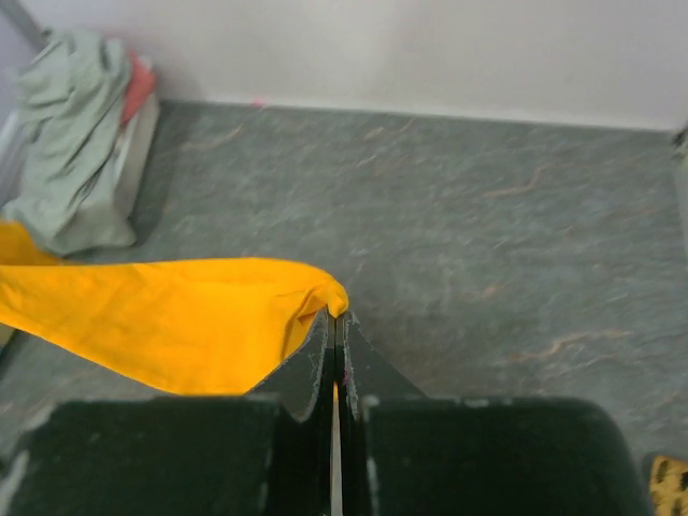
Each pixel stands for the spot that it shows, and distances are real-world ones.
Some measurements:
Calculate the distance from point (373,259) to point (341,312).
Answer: 52.2cm
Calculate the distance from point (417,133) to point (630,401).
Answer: 52.2cm
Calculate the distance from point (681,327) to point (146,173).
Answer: 90.3cm
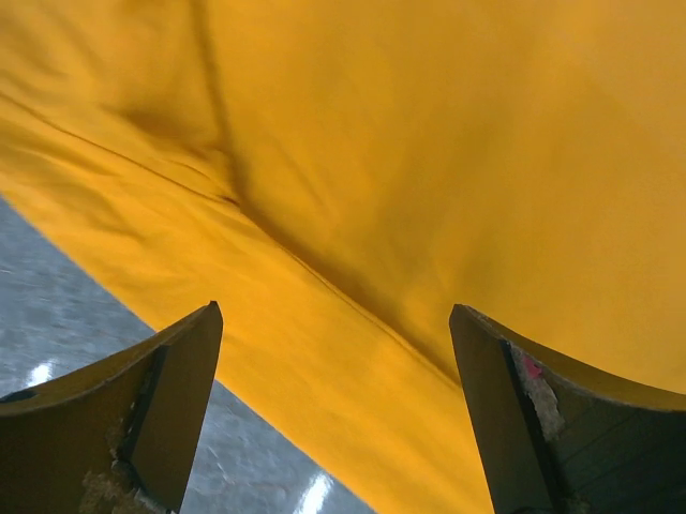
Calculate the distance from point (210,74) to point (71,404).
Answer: 17.6cm
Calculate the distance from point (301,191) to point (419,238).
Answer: 6.3cm
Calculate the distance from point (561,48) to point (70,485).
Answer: 22.5cm
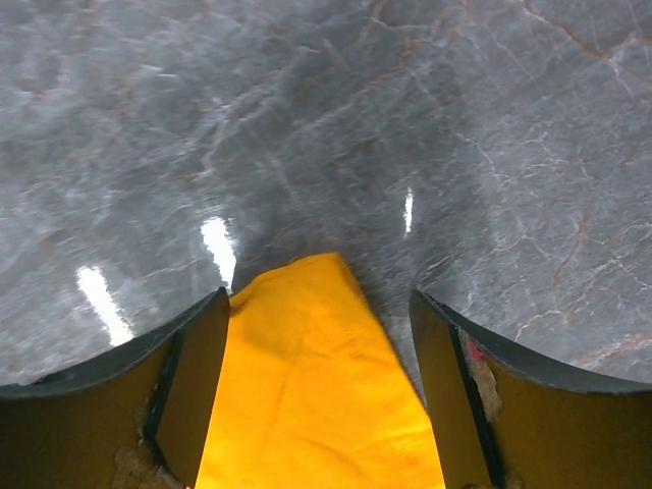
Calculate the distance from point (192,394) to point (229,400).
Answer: 7.2cm
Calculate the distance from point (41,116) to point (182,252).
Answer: 7.1cm
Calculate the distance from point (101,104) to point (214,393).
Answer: 10.9cm
